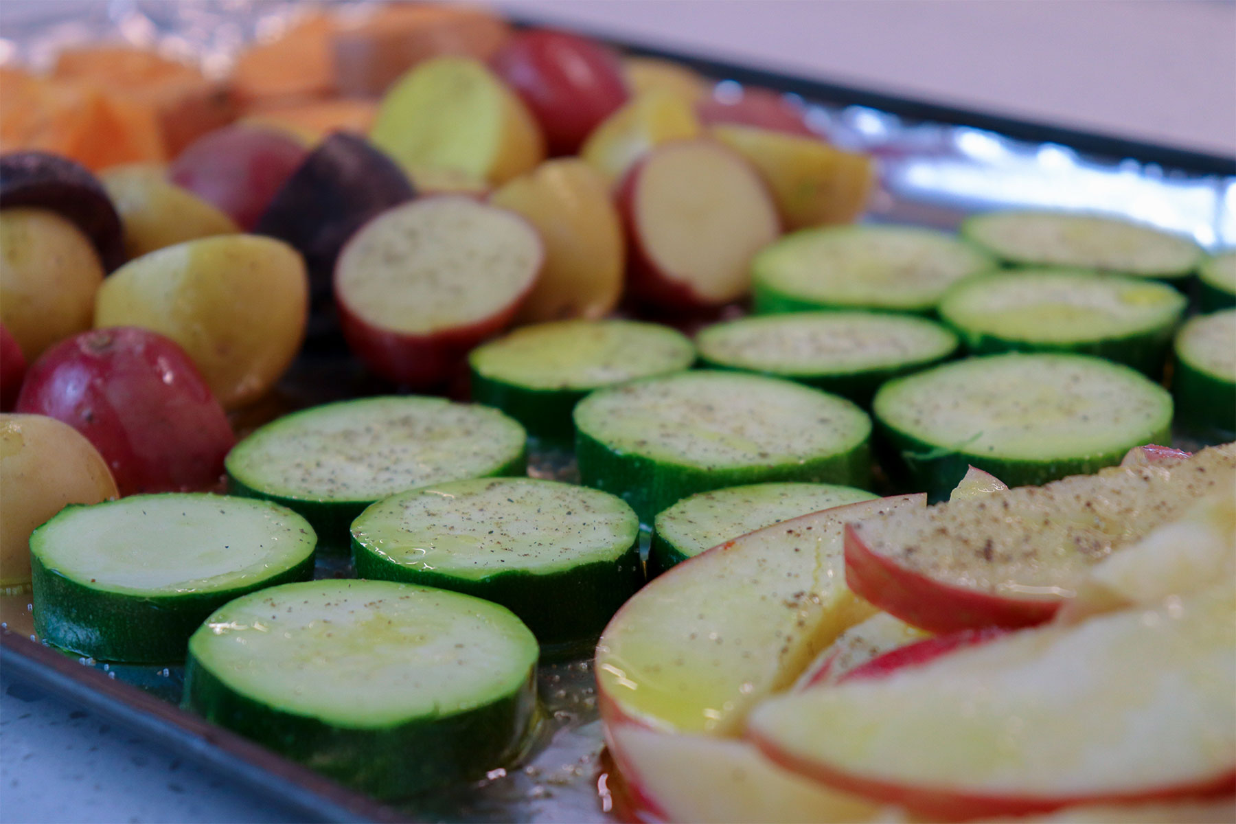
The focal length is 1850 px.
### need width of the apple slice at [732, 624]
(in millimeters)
21 mm

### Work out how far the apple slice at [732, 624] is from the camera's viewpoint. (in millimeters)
246 mm

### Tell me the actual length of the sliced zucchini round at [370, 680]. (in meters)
0.046 m

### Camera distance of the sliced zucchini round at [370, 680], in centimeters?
24.0 cm

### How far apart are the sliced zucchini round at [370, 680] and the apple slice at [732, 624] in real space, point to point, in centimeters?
4.8 cm

